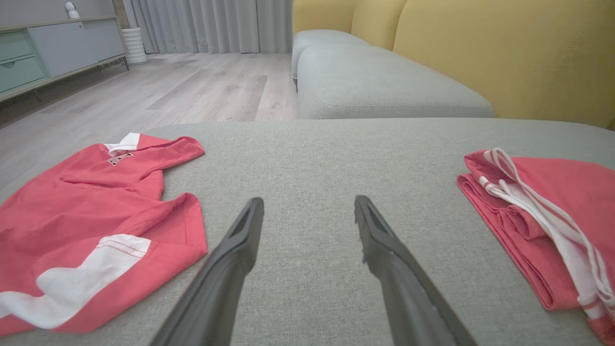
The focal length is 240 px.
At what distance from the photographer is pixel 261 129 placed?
415 millimetres

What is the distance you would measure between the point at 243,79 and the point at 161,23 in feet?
6.971

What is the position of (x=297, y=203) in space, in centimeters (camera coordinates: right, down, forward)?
(-1.1, 2.2, 25.0)

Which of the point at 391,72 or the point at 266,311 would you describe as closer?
the point at 266,311

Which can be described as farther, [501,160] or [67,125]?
[67,125]

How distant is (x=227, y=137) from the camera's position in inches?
15.24

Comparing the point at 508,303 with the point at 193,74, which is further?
the point at 193,74

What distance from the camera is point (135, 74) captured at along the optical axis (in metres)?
2.296

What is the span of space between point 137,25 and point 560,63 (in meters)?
4.216

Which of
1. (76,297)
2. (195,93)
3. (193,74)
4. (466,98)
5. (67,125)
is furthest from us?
(193,74)

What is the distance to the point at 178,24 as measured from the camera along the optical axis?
3.149 meters

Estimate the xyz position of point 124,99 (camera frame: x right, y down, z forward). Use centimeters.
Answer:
(-134.0, -61.7, 167.7)

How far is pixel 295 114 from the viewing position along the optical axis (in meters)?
1.489

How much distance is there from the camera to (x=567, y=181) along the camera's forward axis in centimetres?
23.3

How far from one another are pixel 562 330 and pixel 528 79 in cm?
75.8

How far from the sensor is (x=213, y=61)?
113.01 inches

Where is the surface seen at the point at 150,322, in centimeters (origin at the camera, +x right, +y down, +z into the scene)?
(-11.3, 10.0, 16.4)

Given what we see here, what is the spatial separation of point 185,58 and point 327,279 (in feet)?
11.957

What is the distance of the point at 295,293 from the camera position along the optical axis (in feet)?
0.590

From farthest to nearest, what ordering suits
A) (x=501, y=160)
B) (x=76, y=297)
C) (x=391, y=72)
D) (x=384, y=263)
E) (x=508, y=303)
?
(x=391, y=72) → (x=501, y=160) → (x=508, y=303) → (x=76, y=297) → (x=384, y=263)

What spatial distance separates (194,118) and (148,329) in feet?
4.777

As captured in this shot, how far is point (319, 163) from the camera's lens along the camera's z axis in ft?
1.012

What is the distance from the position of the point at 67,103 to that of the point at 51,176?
1.983 meters
